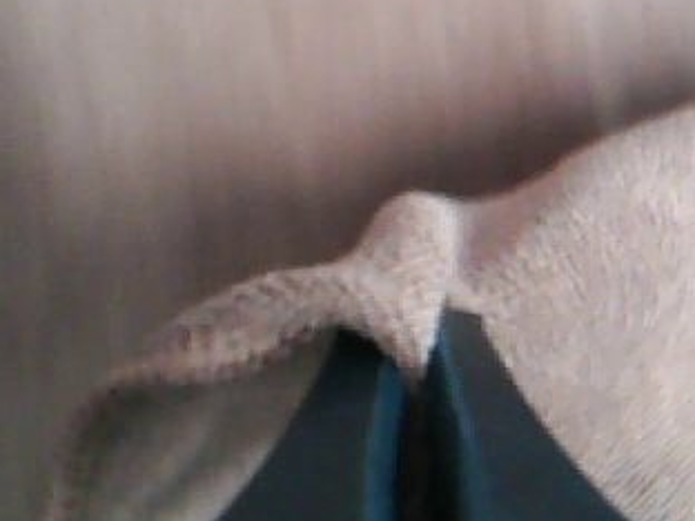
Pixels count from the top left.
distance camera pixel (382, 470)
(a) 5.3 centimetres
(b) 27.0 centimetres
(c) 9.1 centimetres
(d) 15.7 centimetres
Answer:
(c) 9.1 centimetres
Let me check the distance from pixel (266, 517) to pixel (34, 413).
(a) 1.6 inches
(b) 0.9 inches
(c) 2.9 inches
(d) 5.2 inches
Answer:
(d) 5.2 inches
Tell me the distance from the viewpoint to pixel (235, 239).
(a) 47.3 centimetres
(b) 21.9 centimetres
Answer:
(b) 21.9 centimetres
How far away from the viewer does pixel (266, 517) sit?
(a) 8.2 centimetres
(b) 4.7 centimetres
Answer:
(a) 8.2 centimetres
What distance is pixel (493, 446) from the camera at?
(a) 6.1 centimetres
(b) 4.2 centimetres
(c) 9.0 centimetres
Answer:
(c) 9.0 centimetres
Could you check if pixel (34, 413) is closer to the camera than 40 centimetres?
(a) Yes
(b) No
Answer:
(a) Yes
